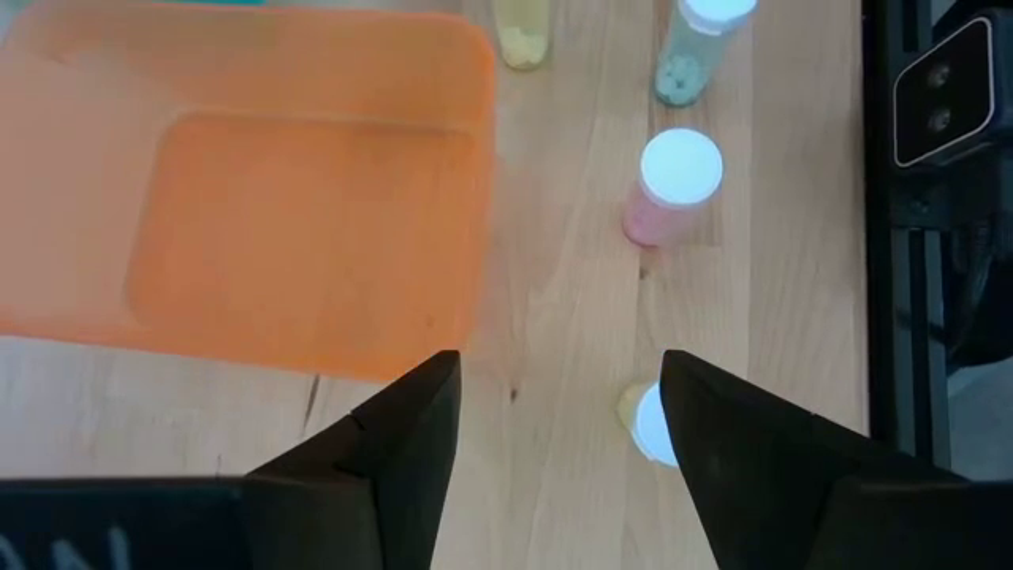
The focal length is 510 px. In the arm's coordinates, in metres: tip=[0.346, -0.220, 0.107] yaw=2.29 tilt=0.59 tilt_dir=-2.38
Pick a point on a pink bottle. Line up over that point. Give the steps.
Pink bottle: at (681, 159)
Going straight down, the gripper lands at: (544, 399)
Offset right in the image ≈ 0.045 m
Offset up in the image ≈ 0.075 m
Image right, in the arm's axes = (cos(yaw), sin(yaw)) = (cos(2.29), sin(2.29)) = (-0.659, 0.752)
Image up, in the arm's axes = (-sin(yaw), cos(yaw)) = (-0.752, -0.659)
Move = offset right × image right + offset up × image up = 0.045 × (-0.659, 0.752) + 0.075 × (-0.752, -0.659) = (-0.086, -0.016) m
Target = tip + move = (0.346, -0.220) + (-0.086, -0.016) = (0.260, -0.236) m
Length of the move = √((-0.086)² + (-0.016)²) = 0.087 m
Lined up already (within 0.02 m)? 0.087 ≥ 0.02, so no
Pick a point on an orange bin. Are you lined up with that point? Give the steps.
Orange bin: at (247, 144)
Going straight down, the gripper lands at: (544, 399)
Offset right in the image ≈ -0.142 m
Offset up in the image ≈ 0.123 m
Image right, in the arm's axes = (cos(yaw), sin(yaw)) = (cos(2.29), sin(2.29)) = (-0.659, 0.752)
Image up, in the arm's axes = (-sin(yaw), cos(yaw)) = (-0.752, -0.659)
Move = offset right × image right + offset up × image up = -0.142 × (-0.659, 0.752) + 0.123 × (-0.752, -0.659) = (0.001, -0.188) m
Target = tip + move = (0.346, -0.220) + (0.001, -0.188) = (0.347, -0.408) m
Length of the move = √(0.001² + (-0.188)²) = 0.188 m
Lined up (within 0.02 m)? 0.188 ≥ 0.02, so no
